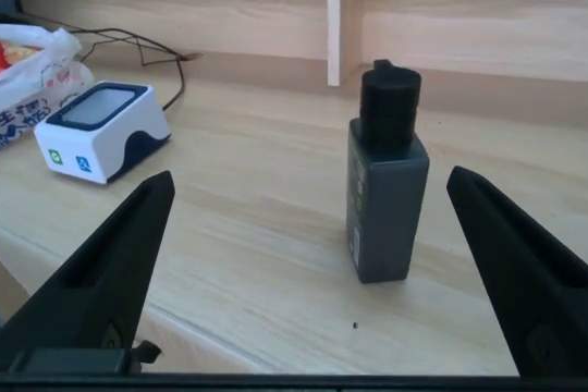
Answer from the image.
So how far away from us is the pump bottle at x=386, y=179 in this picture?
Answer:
roughly 0.199 meters
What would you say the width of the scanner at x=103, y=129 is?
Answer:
roughly 0.147 meters
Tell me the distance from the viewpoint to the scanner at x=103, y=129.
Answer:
roughly 0.367 meters
